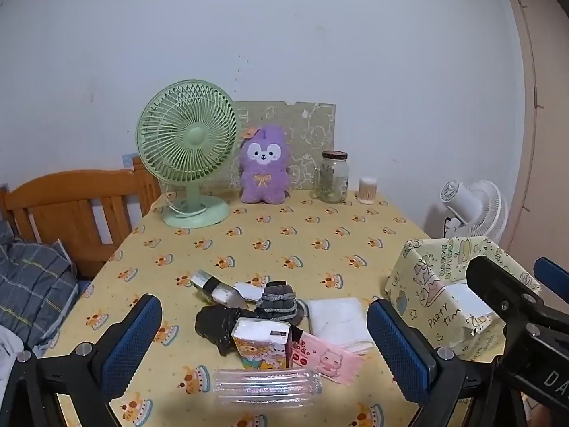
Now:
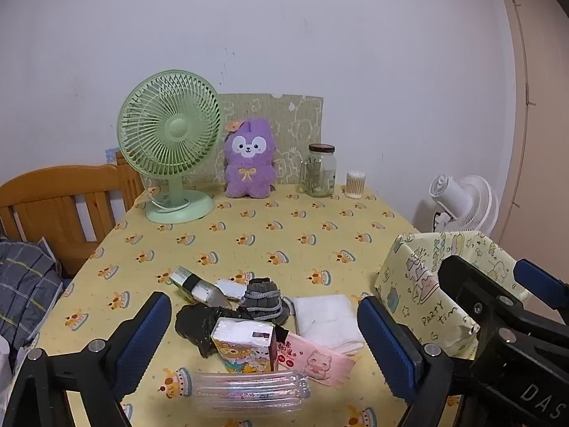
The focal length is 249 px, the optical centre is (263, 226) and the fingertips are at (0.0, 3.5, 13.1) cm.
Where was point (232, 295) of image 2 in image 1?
[249, 297]
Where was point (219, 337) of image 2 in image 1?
[240, 335]
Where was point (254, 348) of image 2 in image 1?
[271, 345]
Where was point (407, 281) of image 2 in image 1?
[415, 285]
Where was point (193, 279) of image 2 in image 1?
[213, 281]
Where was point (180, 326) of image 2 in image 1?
[200, 326]
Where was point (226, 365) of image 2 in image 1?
[243, 362]
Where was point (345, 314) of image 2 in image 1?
[357, 315]
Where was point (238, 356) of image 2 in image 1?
[256, 353]
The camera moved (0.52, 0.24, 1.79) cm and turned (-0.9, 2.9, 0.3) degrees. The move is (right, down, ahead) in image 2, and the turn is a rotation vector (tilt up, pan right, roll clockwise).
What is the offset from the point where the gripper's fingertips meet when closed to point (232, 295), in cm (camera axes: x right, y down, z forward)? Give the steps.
In image 1: (249, 297)
Lens distortion: small
Without the rotation = (249, 297) rotated by (0.9, -2.9, -0.3) degrees = (237, 293)
Parallax in x = 237 − 232 = 5 px, too small to triangulate
Depth ≈ 31.3 cm
Right of the camera ≈ -4.0 cm
Down from the camera ≈ 9.1 cm
Offset = (right, down, depth) − fingertips = (-4.0, 9.1, 31.3) − (0.0, 3.5, 13.1) = (-4.0, 5.6, 18.2) cm
Is that point where the fingertips would close? no
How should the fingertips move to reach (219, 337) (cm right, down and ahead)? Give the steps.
In image 1: (240, 335)
Lens distortion: small
Without the rotation = (240, 335) rotated by (0.9, -2.9, -0.3) degrees = (228, 331)
Parallax in x = 228 − 219 = 9 px, too small to triangulate
Depth ≈ 19.1 cm
Right of the camera ≈ -3.6 cm
Down from the camera ≈ 9.3 cm
Offset = (right, down, depth) − fingertips = (-3.6, 9.3, 19.1) − (0.0, 3.5, 13.1) = (-3.6, 5.8, 6.0) cm
Is that point where the fingertips would close? no
